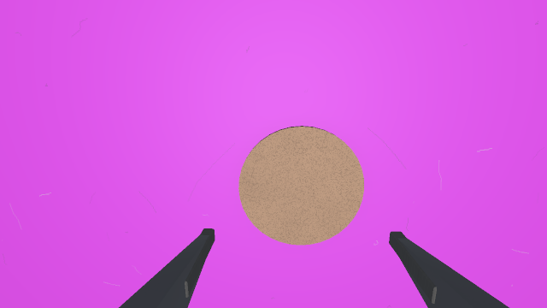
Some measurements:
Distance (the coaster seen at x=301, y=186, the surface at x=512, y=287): 7 inches
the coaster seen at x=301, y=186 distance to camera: 7 inches
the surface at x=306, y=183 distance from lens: 7 inches
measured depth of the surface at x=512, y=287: 8 inches
